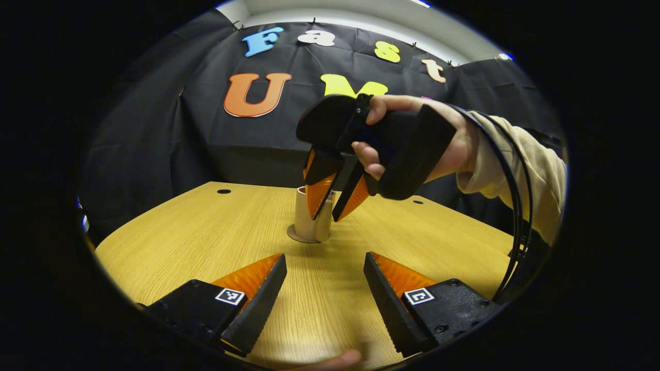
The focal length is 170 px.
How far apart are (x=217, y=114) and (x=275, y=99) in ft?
0.863

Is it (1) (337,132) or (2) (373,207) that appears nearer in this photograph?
(1) (337,132)

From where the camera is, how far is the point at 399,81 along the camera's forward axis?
658 mm

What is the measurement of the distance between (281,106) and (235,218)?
53.2 cm

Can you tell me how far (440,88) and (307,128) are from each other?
1148 millimetres

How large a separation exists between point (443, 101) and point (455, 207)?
2.626 feet

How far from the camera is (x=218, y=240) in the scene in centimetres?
23.2

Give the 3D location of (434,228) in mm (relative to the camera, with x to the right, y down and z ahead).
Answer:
(313, 124, 397)

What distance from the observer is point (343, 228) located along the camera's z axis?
36.9 centimetres

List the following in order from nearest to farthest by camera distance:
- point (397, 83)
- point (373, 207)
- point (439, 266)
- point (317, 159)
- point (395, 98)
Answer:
point (395, 98)
point (317, 159)
point (439, 266)
point (373, 207)
point (397, 83)

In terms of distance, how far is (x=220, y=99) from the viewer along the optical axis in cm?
49.5

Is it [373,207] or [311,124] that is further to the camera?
[373,207]

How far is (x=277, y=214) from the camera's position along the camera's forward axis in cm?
39.5

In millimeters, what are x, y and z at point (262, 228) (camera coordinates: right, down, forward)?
(-133, 88, 312)

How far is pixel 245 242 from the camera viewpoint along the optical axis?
248 millimetres

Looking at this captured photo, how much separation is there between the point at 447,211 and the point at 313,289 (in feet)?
2.239

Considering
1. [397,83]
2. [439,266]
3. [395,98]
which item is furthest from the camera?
[397,83]

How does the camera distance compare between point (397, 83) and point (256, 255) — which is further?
point (397, 83)

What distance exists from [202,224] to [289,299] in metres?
0.257

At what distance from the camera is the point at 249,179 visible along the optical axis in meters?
0.636

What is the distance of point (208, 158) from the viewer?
1.826 feet

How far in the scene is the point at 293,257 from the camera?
0.772 feet

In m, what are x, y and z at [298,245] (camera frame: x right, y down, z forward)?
(-0.051, 0.110, 0.274)
